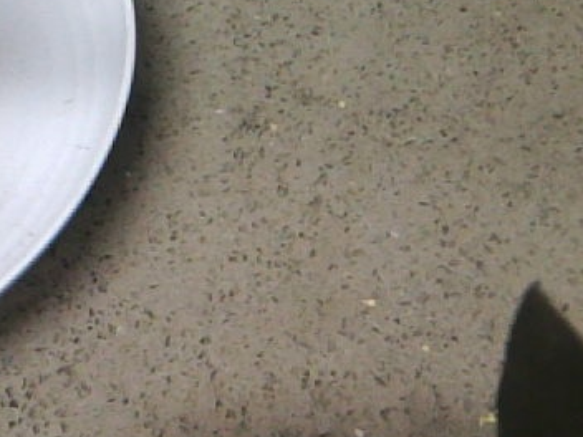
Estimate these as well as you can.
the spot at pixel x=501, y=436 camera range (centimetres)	11.7
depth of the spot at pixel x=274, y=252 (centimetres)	25.7
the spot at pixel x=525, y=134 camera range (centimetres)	28.2
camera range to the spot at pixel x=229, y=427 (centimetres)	23.3
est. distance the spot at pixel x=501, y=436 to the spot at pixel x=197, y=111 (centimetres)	18.3
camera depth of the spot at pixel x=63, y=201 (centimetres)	23.5
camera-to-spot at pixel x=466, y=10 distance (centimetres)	30.3
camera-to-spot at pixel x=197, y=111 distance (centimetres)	27.7
